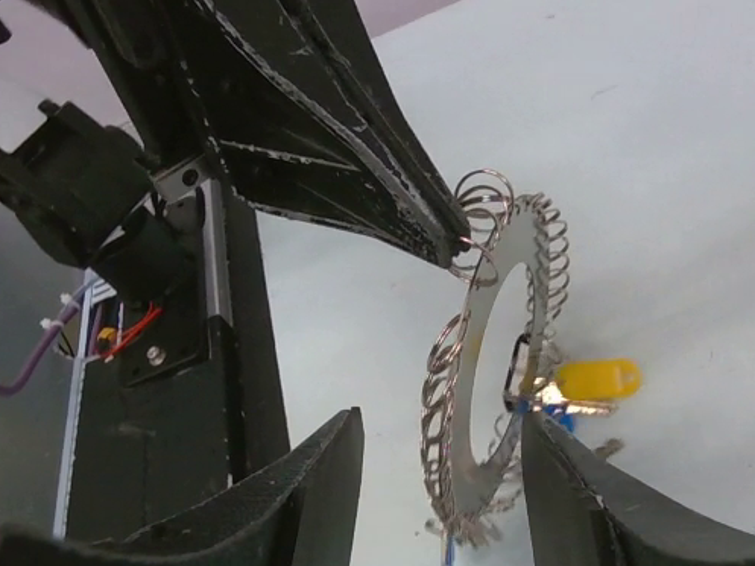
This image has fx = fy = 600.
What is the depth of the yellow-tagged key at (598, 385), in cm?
36.3
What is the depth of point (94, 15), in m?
0.16
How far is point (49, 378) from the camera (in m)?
0.48
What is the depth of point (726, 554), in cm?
6.1
